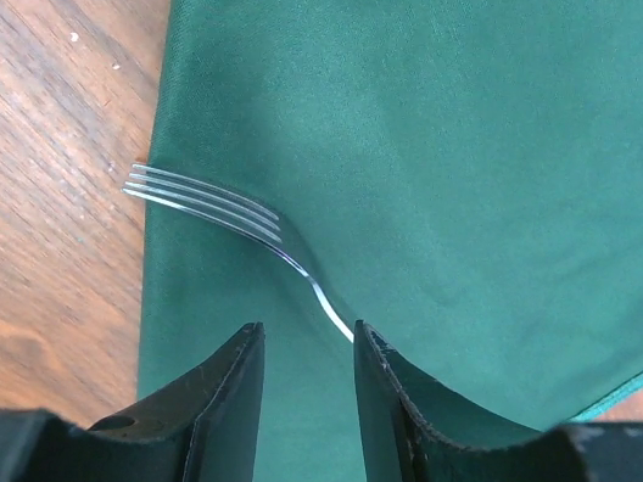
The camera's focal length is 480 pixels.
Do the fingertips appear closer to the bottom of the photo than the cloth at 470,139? Yes.
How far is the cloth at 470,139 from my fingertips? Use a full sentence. The distance from the fingertips to the cloth at 470,139 is 3.4 inches.
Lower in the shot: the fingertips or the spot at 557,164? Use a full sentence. In the shot, the fingertips appear lower than the spot at 557,164.
